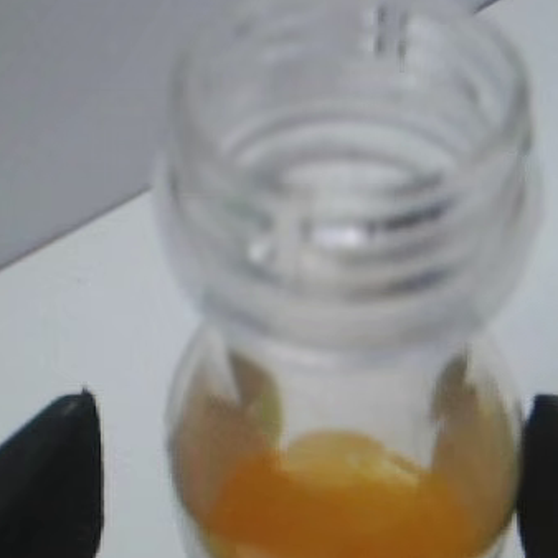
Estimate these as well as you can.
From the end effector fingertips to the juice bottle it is 206 mm.
